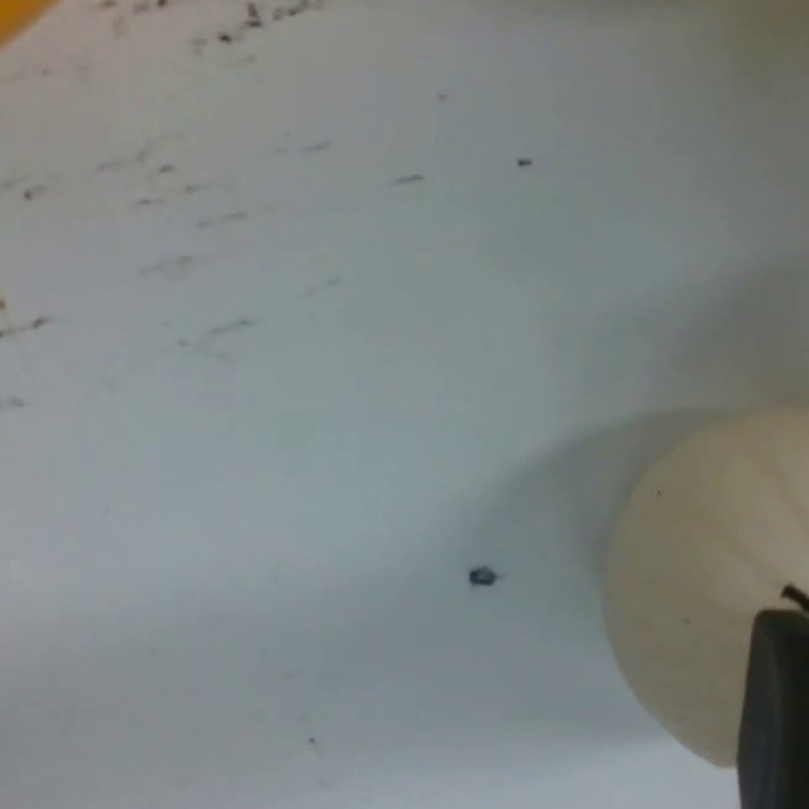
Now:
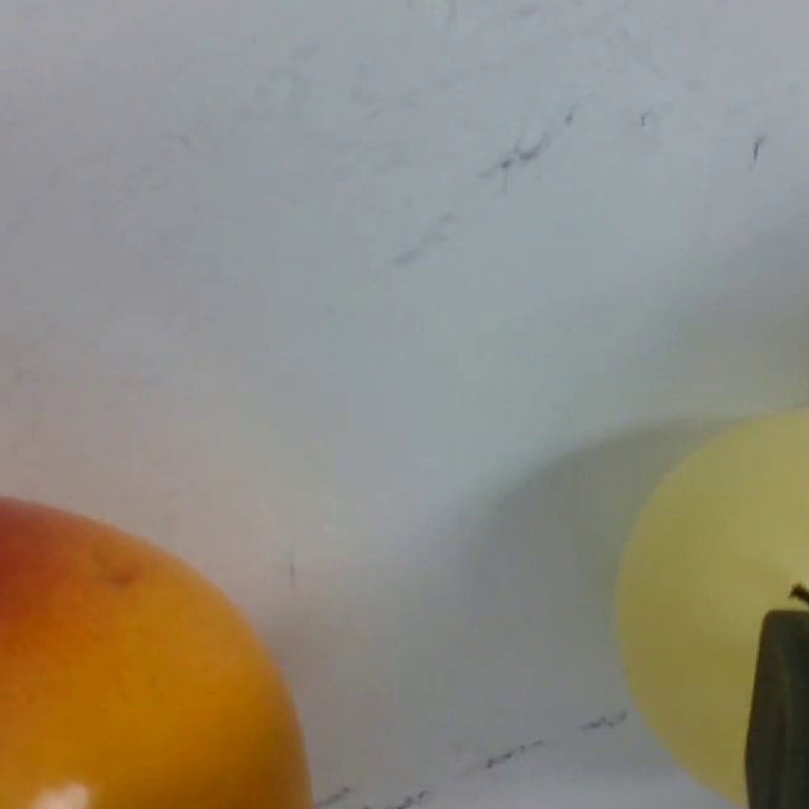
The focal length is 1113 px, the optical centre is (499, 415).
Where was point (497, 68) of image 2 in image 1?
out of view
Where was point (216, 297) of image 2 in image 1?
out of view
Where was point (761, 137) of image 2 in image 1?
out of view
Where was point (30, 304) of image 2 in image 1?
out of view
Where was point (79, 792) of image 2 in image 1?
out of view
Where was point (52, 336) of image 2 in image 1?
out of view
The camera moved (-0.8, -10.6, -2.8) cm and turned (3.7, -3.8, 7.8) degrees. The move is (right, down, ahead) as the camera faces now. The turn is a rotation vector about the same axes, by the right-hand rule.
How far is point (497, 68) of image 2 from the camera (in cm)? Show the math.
In image 1: out of view, so can't triangulate
Depth by eye ≈ 15.4 cm
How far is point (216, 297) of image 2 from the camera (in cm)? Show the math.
In image 1: out of view, so can't triangulate
Depth by eye ≈ 15.9 cm
